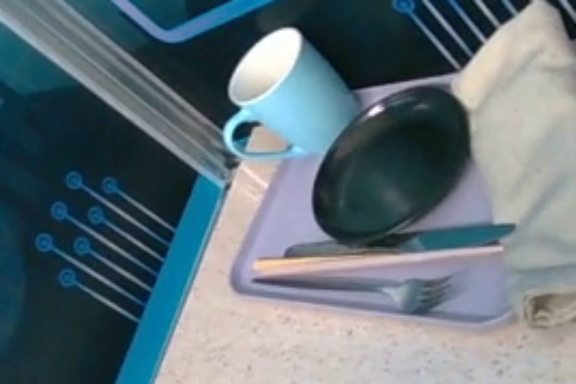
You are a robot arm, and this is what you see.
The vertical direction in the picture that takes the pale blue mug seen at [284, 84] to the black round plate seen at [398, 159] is down.
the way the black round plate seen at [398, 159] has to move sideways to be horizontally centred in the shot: left.
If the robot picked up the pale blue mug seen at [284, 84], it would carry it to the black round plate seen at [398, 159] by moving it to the right in the frame.
